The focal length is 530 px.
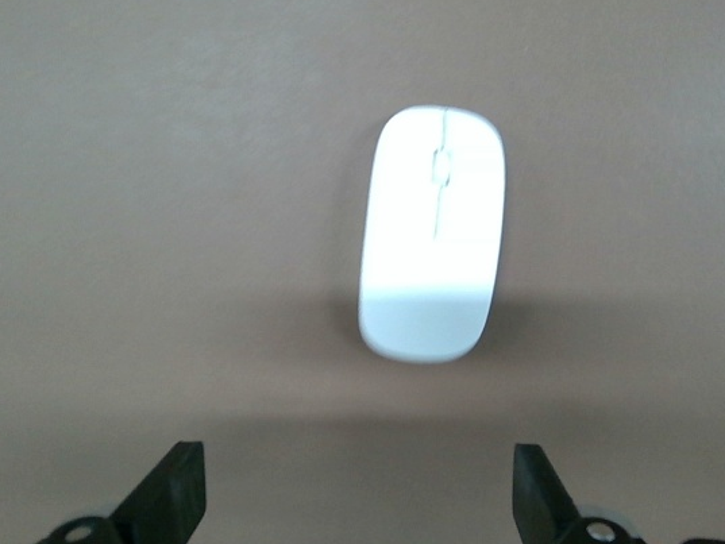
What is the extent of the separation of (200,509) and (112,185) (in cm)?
15.0

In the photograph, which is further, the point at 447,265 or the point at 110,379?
the point at 110,379

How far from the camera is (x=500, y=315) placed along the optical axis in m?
0.245

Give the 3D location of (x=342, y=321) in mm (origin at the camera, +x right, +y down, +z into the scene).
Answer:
(-9, 23, 246)

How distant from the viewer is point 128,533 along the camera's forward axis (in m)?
0.118

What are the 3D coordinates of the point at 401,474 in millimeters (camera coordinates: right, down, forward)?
(19, 99, 257)

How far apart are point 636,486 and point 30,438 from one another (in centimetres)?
29.5

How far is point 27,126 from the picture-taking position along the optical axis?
233 mm

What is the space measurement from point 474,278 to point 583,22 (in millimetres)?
127

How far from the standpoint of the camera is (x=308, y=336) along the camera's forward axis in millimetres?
247

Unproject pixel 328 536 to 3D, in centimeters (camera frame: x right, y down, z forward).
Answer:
(-1.6, 13.0, 26.1)

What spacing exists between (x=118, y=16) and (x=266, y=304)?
0.460 ft

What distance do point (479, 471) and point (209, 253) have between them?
167 mm

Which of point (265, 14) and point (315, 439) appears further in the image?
point (315, 439)

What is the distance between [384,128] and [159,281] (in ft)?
0.401

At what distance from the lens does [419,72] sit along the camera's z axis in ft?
0.757

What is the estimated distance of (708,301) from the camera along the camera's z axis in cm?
24.5

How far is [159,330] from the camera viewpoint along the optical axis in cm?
24.6

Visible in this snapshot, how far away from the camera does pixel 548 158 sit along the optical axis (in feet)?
0.773

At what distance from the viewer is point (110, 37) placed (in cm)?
22.8
